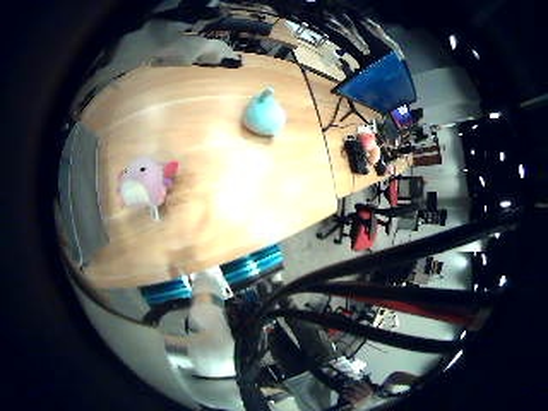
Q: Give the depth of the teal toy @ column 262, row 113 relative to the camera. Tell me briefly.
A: Around 295 millimetres.
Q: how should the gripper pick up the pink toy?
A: Gently, around its soft body
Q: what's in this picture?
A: A fisheye view of a wooden table with a pink and a teal plush toy on it, with screens, chairs and cables in the room around it.
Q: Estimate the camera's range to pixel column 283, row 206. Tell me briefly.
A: 407 millimetres.
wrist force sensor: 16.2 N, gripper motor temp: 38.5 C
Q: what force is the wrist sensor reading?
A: 16.2 N
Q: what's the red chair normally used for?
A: Sitting on
